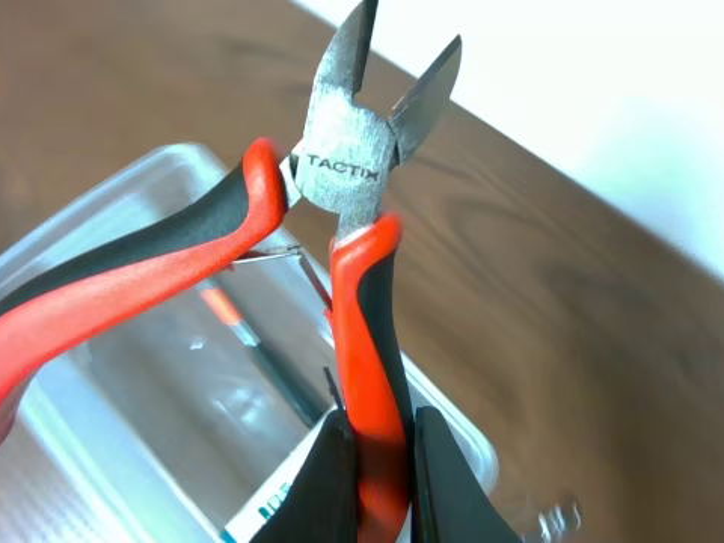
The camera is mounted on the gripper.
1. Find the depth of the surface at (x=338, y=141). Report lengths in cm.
Looks like 7.5 cm.
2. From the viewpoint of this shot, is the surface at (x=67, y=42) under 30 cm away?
no
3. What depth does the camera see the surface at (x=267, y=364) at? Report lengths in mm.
Its depth is about 399 mm.
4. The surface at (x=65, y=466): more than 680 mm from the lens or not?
no
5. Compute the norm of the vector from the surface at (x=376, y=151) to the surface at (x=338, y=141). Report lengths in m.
They're about 0.006 m apart.
